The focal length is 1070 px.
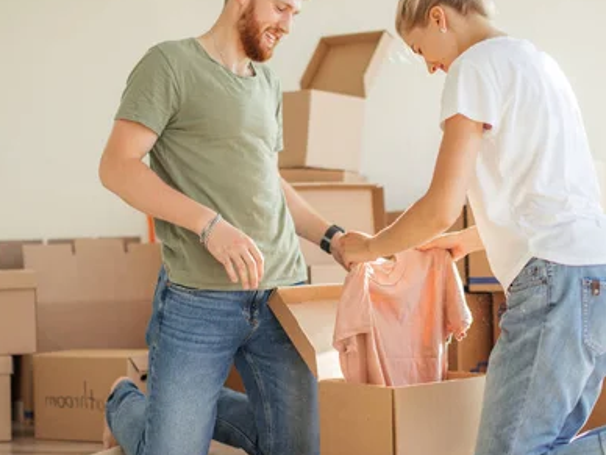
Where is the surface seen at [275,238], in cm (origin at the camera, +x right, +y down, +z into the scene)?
(-6, 2, 238)

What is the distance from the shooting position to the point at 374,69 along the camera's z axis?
355cm

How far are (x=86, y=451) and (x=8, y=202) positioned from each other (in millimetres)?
1462

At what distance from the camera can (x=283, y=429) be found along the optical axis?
2470mm

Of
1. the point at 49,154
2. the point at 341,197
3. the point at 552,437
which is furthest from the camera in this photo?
the point at 49,154

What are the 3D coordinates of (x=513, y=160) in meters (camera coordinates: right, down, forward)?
(0.38, -0.12, 1.96)

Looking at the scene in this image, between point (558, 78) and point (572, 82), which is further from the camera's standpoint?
point (572, 82)

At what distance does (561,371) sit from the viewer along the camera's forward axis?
1896mm

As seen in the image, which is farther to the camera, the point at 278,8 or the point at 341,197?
the point at 341,197

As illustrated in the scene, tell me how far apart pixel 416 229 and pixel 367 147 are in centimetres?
179

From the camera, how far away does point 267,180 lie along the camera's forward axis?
94.1 inches

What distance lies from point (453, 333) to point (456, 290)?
123 mm

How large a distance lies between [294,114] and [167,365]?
1.21 m

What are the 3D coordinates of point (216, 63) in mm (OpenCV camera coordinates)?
(-191, -360, 2359)

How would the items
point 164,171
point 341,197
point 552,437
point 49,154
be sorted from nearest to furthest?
point 552,437
point 164,171
point 341,197
point 49,154

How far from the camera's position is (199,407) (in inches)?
91.0

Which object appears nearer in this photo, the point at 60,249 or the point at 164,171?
the point at 164,171

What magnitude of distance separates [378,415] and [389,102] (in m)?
1.84

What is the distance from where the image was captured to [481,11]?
2.05 meters

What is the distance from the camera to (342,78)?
3.60 meters

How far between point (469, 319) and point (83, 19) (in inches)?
91.7

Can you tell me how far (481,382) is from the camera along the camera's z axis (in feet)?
7.50

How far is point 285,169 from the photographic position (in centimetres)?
331
